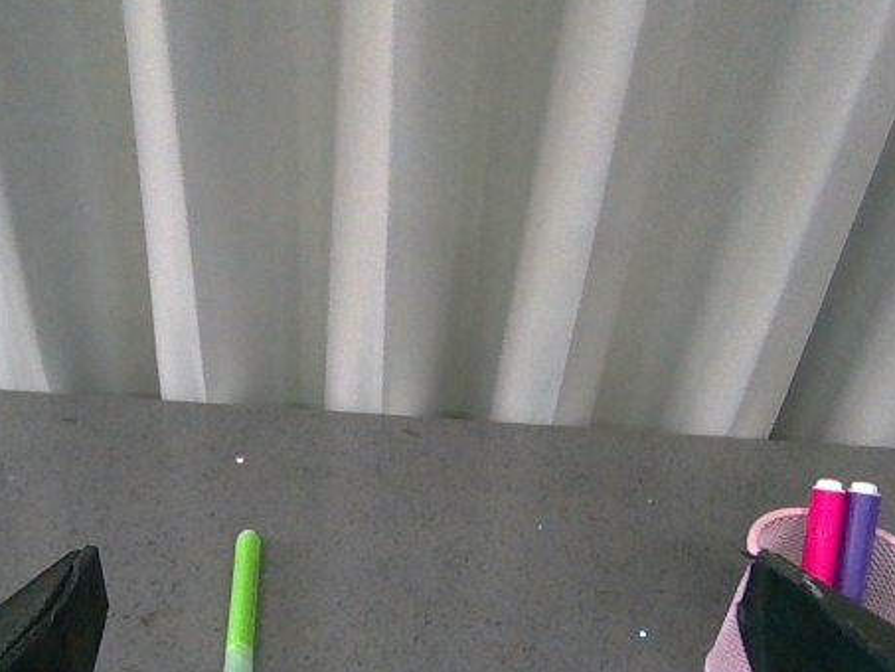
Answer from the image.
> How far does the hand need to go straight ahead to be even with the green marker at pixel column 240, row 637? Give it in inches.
10 inches
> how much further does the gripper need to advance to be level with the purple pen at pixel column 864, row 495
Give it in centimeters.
22 centimeters
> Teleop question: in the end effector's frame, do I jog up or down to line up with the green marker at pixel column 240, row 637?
down
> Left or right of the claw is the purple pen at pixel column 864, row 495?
right
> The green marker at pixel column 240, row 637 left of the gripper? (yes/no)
yes
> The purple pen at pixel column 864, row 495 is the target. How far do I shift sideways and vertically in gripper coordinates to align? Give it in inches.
right: 9 inches, down: 6 inches
